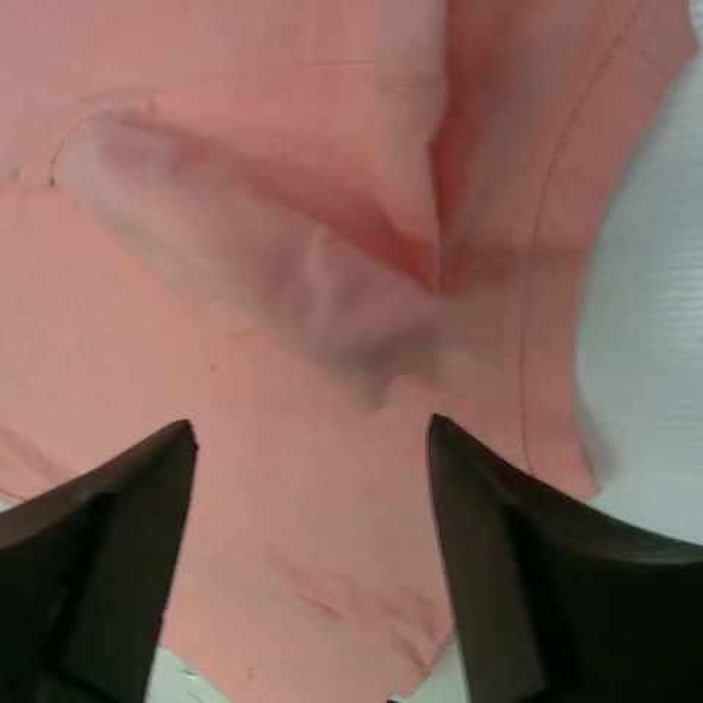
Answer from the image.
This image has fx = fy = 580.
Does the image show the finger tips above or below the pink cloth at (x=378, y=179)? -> below
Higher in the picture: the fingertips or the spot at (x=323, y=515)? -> the fingertips
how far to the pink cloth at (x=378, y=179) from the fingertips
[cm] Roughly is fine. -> 11
